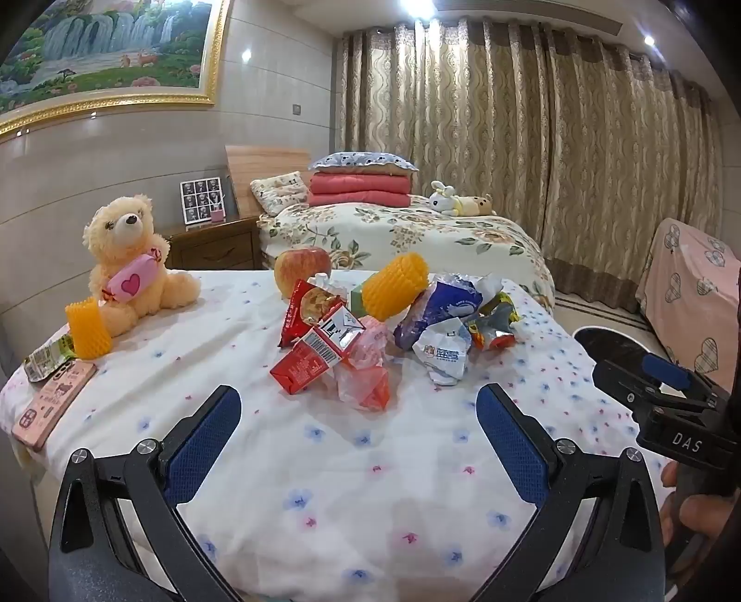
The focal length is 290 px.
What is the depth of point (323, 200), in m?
1.472
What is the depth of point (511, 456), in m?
0.074
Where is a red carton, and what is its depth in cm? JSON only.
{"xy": [320, 352], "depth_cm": 21.5}
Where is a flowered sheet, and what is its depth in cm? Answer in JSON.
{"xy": [352, 486], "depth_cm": 16.4}
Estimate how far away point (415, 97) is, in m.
1.829
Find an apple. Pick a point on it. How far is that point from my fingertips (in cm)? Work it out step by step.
Where the fingertips would meet: pixel (356, 378), depth ≈ 13.1 cm
Apple: pixel (301, 269), depth ≈ 41.1 cm
Forward = object depth - fingertip depth = 41.1 - 13.1 = 28.0 cm
Right of the fingertips ≈ -8.0 cm
Down from the fingertips ≈ -8.6 cm
Straight-line distance = √(forward² + right² + down²) = √(28.0² + (-8.0)² + (-8.6)²) = 30.4 cm
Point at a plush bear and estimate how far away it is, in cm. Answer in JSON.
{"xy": [130, 260], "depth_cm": 32.9}
